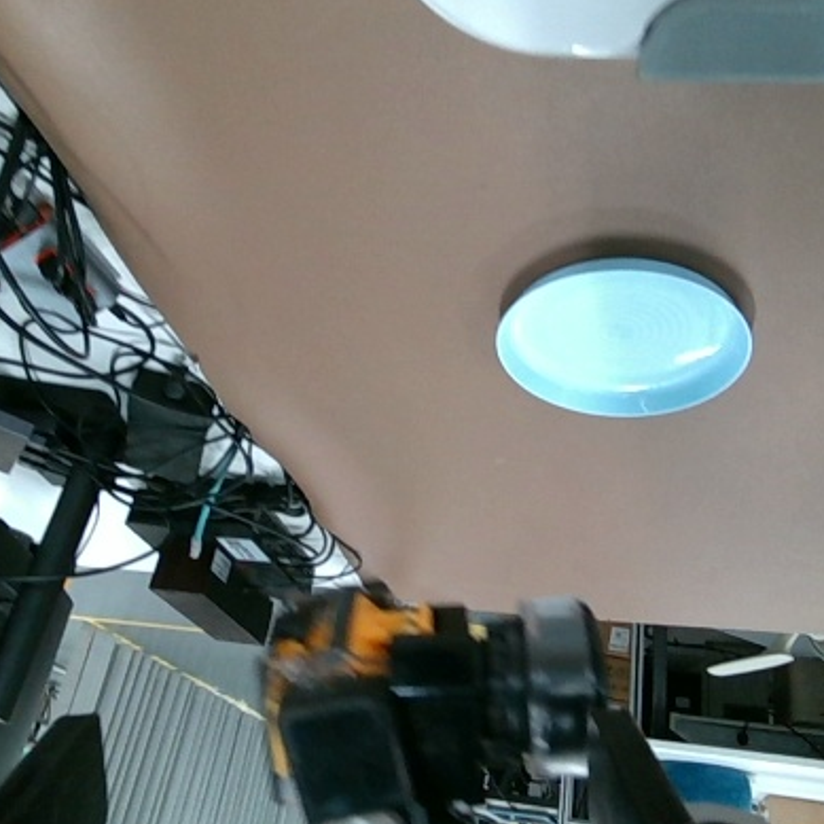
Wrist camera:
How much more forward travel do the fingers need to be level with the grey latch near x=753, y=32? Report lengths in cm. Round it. 10 cm
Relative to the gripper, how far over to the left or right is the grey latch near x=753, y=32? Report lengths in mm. 117 mm to the right
